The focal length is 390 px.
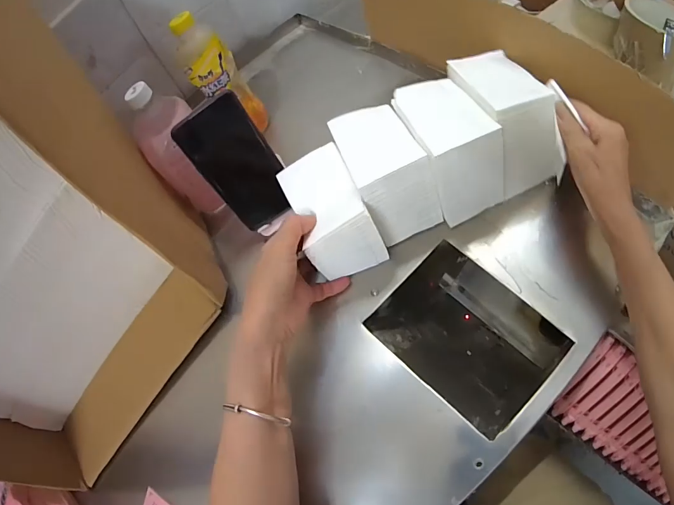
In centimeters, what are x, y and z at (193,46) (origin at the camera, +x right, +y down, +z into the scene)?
(-18.3, -24.1, 40.0)

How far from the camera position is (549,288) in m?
0.349

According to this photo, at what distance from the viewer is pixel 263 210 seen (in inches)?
19.73

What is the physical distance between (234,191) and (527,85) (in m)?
0.379

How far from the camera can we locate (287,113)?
0.562 m

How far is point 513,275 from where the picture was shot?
0.360m

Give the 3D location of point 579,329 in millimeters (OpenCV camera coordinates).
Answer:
(231, 77, 318)

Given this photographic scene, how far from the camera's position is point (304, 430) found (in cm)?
39.0

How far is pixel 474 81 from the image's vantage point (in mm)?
332

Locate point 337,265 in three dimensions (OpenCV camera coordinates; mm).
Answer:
(1, 13, 380)

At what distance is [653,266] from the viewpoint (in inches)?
9.51

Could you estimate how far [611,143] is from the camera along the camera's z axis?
0.264m

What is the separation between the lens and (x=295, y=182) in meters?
0.382

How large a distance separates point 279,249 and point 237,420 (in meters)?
0.143

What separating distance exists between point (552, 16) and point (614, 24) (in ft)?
0.371
